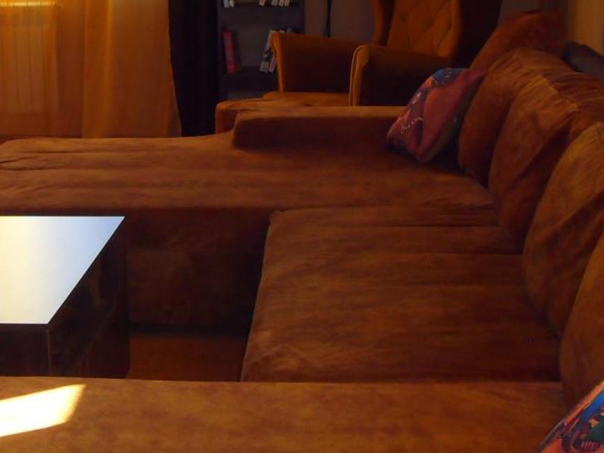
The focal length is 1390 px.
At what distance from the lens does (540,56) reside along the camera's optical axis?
12.6 feet

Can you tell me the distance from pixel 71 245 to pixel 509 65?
1346 millimetres

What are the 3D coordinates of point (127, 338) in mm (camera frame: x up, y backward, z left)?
(-275, -3369, 426)

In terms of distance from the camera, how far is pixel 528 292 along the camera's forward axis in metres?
2.77

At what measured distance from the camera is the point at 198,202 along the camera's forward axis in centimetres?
358

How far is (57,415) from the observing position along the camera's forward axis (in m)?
2.07

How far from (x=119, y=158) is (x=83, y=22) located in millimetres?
2518

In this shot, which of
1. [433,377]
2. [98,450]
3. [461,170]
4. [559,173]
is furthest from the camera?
[461,170]

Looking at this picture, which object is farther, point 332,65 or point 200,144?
point 332,65

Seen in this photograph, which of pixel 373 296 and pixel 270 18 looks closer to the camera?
pixel 373 296

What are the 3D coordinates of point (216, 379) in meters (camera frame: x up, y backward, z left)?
(-0.38, -3.41, 0.21)

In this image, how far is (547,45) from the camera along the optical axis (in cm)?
419

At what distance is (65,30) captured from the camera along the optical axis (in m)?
6.49

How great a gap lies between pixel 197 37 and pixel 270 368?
13.7ft

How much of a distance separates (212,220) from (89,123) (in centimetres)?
312

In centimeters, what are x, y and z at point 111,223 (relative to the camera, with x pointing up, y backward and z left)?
(1, -339, 47)

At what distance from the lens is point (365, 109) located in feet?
14.2

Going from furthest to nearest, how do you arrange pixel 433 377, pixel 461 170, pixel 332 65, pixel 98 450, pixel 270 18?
pixel 270 18
pixel 332 65
pixel 461 170
pixel 433 377
pixel 98 450

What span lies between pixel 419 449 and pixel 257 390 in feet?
1.10

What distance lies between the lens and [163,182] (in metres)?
3.80

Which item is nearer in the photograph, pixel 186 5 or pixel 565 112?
pixel 565 112

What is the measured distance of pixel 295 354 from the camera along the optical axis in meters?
2.45

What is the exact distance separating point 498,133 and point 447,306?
3.48 feet
